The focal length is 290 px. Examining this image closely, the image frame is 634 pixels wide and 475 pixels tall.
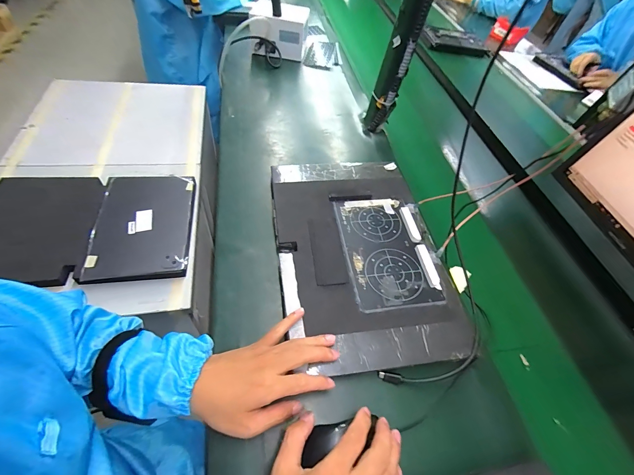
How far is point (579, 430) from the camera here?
0.398m

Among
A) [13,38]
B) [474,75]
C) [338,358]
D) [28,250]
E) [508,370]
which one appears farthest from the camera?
[13,38]

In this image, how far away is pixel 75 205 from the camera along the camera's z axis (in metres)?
0.582

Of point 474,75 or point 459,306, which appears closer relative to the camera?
point 459,306

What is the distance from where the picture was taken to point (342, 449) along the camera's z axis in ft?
0.928

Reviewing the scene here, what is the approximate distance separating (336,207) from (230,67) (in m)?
0.548

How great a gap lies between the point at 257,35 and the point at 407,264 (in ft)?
2.404

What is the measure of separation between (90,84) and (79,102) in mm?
84

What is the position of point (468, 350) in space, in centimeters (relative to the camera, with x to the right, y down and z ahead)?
(20.4, 15.3, 38.7)

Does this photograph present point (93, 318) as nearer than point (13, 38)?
Yes

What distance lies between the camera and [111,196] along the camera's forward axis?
0.599 metres

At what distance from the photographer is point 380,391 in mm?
382

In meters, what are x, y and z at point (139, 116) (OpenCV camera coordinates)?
(-0.543, -0.369, 0.877)

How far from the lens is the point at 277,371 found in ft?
1.062

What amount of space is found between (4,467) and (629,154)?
863mm

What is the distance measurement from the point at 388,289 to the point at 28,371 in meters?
0.391

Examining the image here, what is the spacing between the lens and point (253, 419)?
308mm

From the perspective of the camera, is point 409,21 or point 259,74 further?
point 259,74

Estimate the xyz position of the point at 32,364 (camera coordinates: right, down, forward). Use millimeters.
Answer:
(-232, 104, 234)

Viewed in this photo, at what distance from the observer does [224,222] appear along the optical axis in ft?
1.662

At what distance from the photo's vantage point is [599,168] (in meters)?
0.535

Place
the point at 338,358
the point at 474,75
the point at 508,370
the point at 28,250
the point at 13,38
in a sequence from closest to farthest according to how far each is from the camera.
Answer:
the point at 338,358 < the point at 508,370 < the point at 28,250 < the point at 474,75 < the point at 13,38

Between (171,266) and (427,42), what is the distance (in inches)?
44.13
